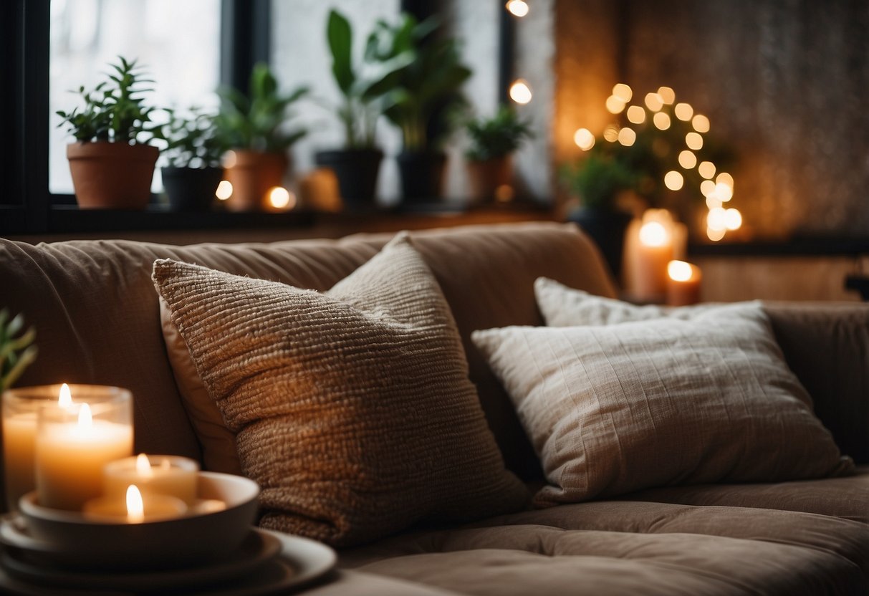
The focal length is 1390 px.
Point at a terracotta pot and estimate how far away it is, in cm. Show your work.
Position in the image: (111, 174)
Opposite edges: (69, 170), (152, 178)
Size in pixels = sqrt((152 - 69)^2 + (178 - 170)^2) = 83 px
Real size ≈ 11.4 cm
Distance from the camera = focal length * real size / size in pixels = 1390 * 11.4 / 83 = 190.9 cm
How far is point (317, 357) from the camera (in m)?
1.445
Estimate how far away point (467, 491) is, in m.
1.531
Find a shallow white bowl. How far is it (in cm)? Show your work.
Position in the image: (147, 534)
Opposite edges: (35, 539), (253, 518)
Size in pixels = sqrt((253 - 35)^2 + (539 - 518)^2) = 219 px
Real size ≈ 18.7 cm
Distance from the camera = focal length * real size / size in pixels = 1390 * 18.7 / 219 = 118.7 cm
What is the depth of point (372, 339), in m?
1.489
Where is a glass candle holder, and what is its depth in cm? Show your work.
Position in the image: (81, 444)
Opposite edges: (45, 506), (114, 387)
Size in pixels = sqrt((114 - 45)^2 + (506 - 387)^2) = 138 px
Real size ≈ 12.0 cm
Distance from the camera = focal length * real size / size in pixels = 1390 * 12.0 / 138 = 120.9 cm
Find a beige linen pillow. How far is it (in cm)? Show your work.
Position in the image: (660, 403)
Opposite edges: (506, 387), (819, 421)
Size in pixels = sqrt((819 - 506)^2 + (421 - 387)^2) = 315 px
Real size ≈ 38.0 cm
Distance from the camera = focal length * real size / size in pixels = 1390 * 38.0 / 315 = 167.7 cm
